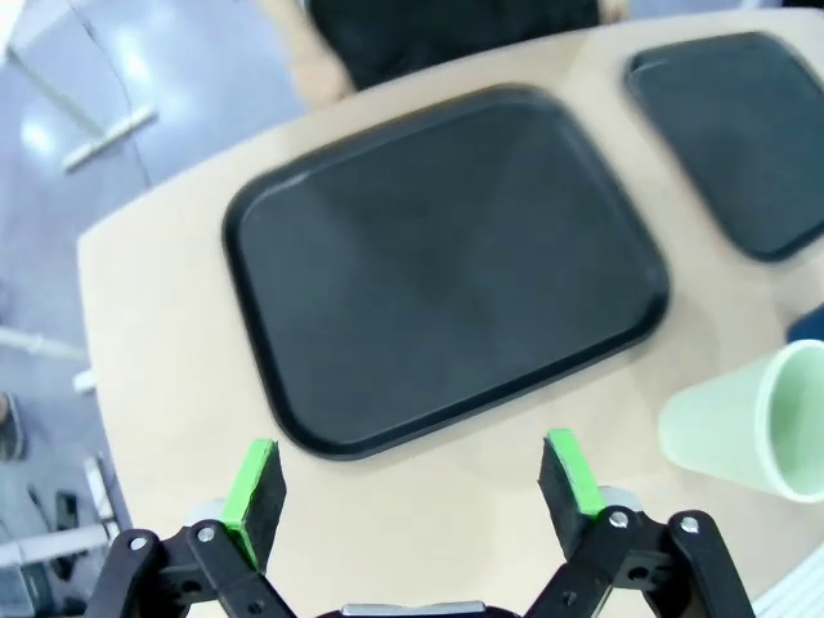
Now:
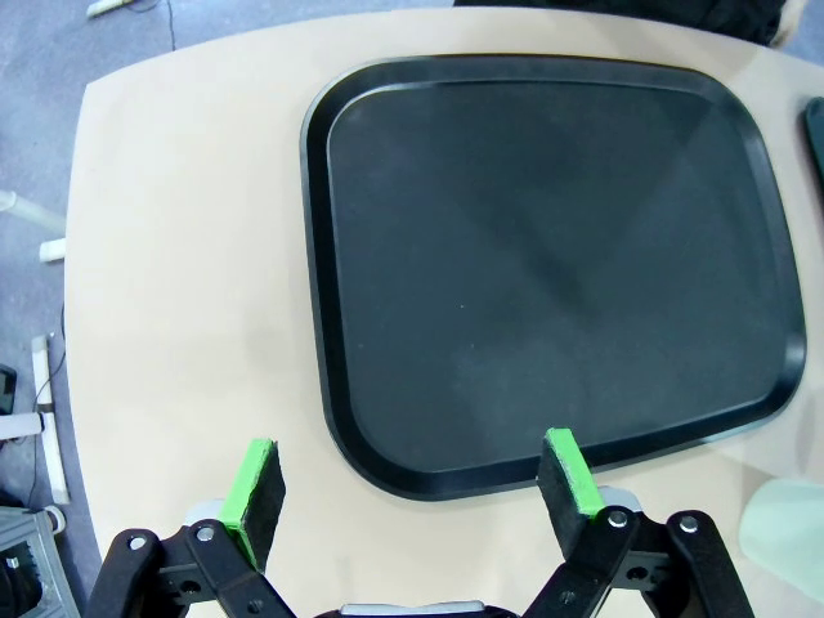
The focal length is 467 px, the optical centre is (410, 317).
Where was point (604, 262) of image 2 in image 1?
[451, 259]
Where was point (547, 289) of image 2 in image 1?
[411, 291]
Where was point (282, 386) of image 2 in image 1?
[249, 405]
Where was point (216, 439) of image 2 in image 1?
[214, 452]
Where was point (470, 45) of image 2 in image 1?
[327, 137]
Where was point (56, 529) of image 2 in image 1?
out of view
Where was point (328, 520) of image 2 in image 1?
[298, 493]
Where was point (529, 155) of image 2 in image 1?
[380, 202]
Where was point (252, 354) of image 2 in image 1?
[226, 388]
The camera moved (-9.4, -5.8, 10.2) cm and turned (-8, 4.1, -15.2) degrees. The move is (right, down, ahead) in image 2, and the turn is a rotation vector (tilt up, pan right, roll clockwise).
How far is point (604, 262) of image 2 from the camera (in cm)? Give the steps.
Match in image 1: (451, 259)
Lens distortion: too large to triangulate
Depth ≈ 27.0 cm
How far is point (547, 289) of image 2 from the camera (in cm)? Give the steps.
Match in image 1: (411, 291)
Lens distortion: small
With the camera's turn undone = (411, 291) rotated by (8, -4.1, 15.2) degrees = (393, 222)
Disparity in x = 393 − 547 = -154 px
Pixels from centre = 393 − 410 = -17 px
Depth = (focal length × move right − pixels from centre × move ahead) ÷ disparity = (467 × (-9.4) − (-17) × 10.2) ÷ (-154) = (-4389.8 − (-173.4)) ÷ (-154) = -4216.4 ÷ (-154) = 27.4 cm
